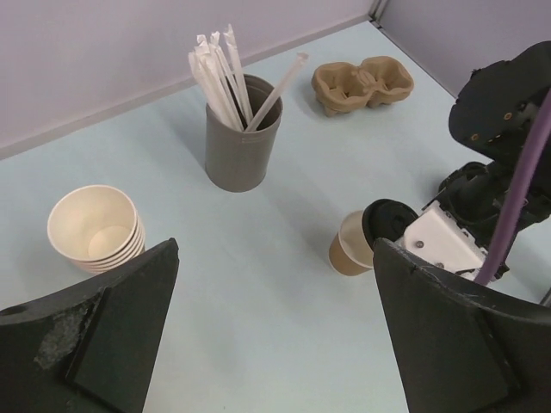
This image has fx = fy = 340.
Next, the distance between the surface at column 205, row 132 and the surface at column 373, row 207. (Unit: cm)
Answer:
34.4 cm
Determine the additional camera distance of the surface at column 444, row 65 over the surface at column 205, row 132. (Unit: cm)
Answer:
24.5 cm
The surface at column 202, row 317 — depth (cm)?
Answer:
46.4 cm
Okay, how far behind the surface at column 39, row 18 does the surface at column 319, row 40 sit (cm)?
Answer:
36.6 cm
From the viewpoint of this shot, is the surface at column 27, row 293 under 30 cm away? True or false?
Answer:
false
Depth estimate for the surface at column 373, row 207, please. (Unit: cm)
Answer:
41.0 cm
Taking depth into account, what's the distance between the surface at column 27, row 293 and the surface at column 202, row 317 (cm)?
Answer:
22.8 cm
